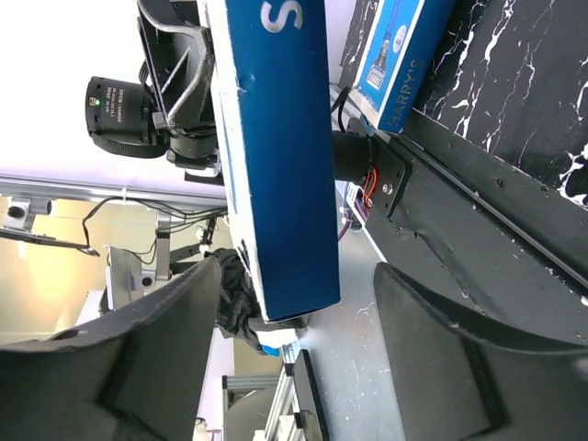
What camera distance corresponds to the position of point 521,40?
27.4 cm

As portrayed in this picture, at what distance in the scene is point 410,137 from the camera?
415 mm

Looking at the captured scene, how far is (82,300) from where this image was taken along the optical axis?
2.502 metres

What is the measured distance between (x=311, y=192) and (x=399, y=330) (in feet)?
0.186

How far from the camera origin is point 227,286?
754 mm

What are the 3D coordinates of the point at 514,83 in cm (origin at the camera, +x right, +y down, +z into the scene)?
(16.8, -11.0, 27.6)

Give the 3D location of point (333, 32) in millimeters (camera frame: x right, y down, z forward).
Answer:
(66, -361, 672)

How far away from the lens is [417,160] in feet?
1.281

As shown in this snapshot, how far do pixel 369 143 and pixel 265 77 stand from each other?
1.238 feet

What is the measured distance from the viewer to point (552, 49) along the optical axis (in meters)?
0.248

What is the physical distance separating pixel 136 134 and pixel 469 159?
0.303 metres

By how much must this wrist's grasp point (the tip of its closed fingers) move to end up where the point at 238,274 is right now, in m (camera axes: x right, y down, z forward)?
(-0.125, 0.087, 0.623)

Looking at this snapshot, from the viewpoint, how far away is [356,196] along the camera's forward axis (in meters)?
0.532

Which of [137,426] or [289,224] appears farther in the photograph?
[289,224]

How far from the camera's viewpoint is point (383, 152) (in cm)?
44.8

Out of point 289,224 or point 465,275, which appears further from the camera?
point 465,275

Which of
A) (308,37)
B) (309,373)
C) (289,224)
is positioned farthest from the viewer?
(309,373)

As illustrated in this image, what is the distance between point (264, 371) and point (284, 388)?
172.3cm

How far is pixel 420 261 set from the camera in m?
0.365

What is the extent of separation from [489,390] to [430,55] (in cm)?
38.9

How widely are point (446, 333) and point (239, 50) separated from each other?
3.93 inches

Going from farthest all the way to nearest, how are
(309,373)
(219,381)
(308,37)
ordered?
(219,381) → (309,373) → (308,37)

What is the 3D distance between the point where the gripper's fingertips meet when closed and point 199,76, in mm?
126

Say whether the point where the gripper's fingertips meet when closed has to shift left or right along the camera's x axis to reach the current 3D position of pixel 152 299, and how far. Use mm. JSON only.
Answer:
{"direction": "left", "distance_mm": 39}

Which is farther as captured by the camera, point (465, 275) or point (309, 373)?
point (309, 373)

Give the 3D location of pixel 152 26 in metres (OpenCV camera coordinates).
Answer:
(-0.102, -0.138, 0.249)

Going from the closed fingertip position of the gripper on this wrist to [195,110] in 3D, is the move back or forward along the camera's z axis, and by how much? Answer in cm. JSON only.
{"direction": "forward", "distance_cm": 8.4}
